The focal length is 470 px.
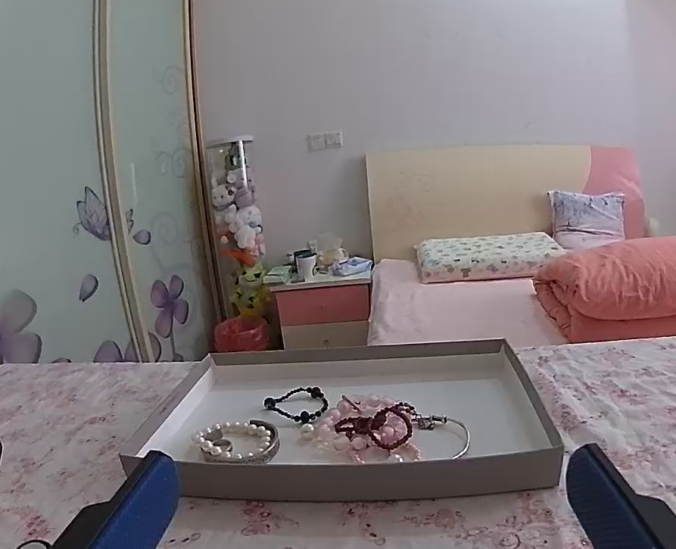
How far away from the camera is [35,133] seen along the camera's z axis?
3.902 feet

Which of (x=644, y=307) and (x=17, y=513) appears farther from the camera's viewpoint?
(x=644, y=307)

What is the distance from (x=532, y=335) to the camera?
1.293 m

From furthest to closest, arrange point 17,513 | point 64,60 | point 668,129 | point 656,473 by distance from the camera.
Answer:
1. point 668,129
2. point 64,60
3. point 17,513
4. point 656,473

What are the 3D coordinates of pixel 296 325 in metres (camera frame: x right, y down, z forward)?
(-0.197, 0.236, 2.188)

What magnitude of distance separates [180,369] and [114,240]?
1276mm

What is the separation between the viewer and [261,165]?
7.885 ft

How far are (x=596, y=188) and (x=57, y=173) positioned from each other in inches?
94.43

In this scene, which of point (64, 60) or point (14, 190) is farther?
point (64, 60)

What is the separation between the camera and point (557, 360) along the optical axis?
0.467 metres

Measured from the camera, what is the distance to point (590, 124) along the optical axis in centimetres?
215.3

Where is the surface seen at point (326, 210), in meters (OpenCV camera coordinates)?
(-0.060, -0.330, 2.416)

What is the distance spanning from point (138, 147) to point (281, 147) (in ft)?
2.605

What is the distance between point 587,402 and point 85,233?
1.579 metres

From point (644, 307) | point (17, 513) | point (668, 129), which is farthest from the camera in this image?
point (668, 129)

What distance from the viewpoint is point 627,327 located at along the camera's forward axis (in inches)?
43.25

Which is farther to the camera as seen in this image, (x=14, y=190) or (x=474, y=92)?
(x=474, y=92)

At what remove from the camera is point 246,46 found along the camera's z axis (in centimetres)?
227.1

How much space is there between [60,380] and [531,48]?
8.121ft

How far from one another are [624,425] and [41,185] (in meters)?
1.537

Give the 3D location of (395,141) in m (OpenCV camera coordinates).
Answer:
(0.283, -0.680, 2.302)

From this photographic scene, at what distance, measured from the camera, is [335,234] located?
2.435 meters

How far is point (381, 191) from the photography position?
7.514 feet
